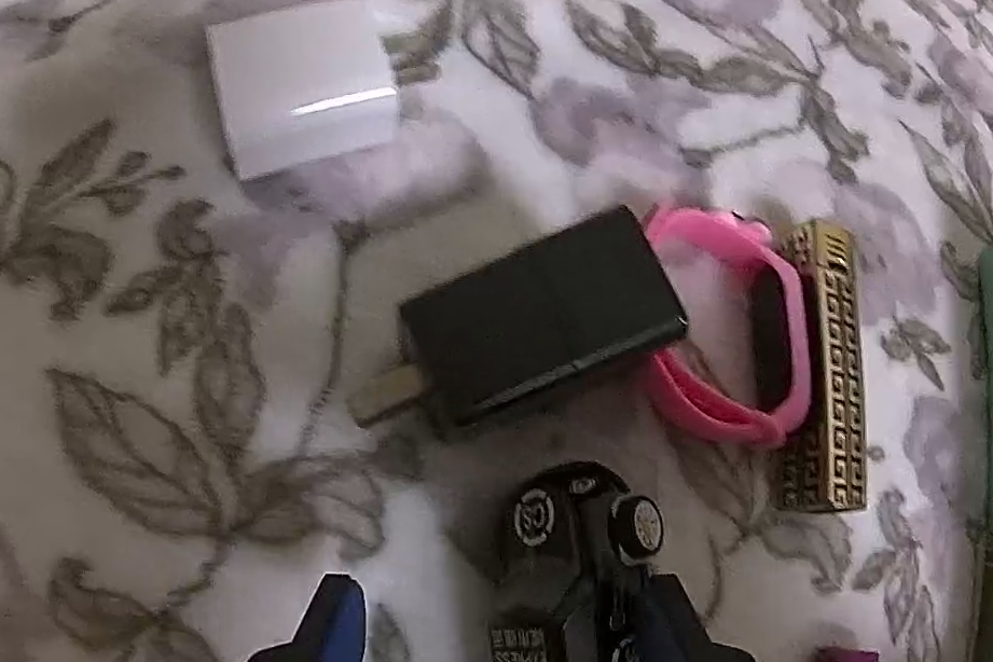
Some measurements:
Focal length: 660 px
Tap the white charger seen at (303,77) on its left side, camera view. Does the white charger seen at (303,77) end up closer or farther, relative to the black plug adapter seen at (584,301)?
Closer.

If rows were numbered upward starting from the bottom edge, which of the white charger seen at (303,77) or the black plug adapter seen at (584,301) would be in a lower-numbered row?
The black plug adapter.

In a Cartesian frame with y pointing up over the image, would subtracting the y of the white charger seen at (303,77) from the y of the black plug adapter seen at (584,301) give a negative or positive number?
Negative.

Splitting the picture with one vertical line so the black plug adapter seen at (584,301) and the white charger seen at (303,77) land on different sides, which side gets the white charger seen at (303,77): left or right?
Left.

